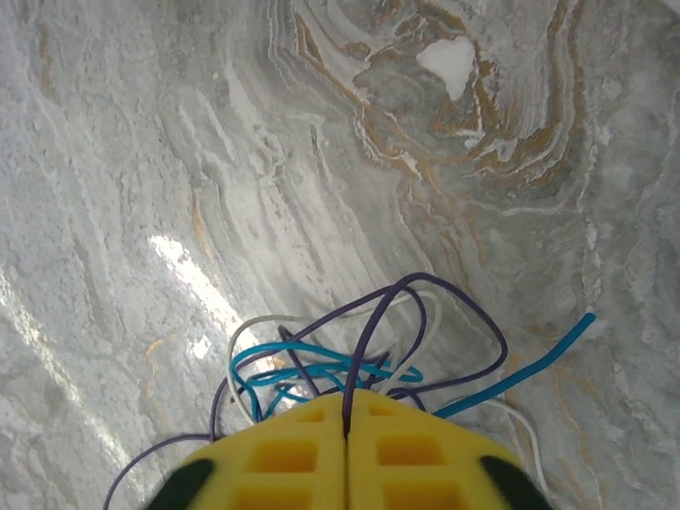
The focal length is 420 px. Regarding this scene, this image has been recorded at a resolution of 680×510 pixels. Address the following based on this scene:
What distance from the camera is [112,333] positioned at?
0.577ft

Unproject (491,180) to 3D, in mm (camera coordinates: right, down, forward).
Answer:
(52, -26, 145)

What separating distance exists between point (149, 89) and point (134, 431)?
14.4 centimetres

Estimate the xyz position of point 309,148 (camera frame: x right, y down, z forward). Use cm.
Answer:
(-1.2, -4.0, 15.6)

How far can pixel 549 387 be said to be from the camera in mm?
143

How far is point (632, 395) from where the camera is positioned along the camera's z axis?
13.9 centimetres

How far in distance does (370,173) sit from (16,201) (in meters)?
0.158

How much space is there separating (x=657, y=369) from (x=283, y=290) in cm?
13.2

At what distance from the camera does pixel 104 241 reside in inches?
6.88

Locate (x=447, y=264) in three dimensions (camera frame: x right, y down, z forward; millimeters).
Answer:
(38, 3, 148)

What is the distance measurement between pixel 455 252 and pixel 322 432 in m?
0.093

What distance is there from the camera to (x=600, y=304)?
0.139 metres

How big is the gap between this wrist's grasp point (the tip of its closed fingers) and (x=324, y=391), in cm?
6.9

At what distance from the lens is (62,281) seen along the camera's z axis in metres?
0.180

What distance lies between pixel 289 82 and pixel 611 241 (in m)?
0.128

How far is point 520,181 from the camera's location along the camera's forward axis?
0.143 metres

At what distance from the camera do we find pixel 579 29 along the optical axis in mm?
137

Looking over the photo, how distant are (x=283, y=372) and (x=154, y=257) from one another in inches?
2.79

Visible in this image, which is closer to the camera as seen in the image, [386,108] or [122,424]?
[386,108]

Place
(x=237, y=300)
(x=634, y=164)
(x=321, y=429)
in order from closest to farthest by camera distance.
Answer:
(x=321, y=429)
(x=634, y=164)
(x=237, y=300)

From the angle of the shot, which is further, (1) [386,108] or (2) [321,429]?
(1) [386,108]

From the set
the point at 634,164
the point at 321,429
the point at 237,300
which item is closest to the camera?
the point at 321,429

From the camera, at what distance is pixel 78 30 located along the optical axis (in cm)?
17.3

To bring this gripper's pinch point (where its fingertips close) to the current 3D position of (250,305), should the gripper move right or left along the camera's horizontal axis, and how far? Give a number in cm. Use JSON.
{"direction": "left", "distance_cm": 3.7}

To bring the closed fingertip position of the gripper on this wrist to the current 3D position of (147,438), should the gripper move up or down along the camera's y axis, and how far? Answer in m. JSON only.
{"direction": "down", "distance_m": 0.042}

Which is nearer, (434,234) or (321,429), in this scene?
(321,429)

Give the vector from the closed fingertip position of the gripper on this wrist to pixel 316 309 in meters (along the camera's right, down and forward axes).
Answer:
(-0.011, -0.015, 0.065)
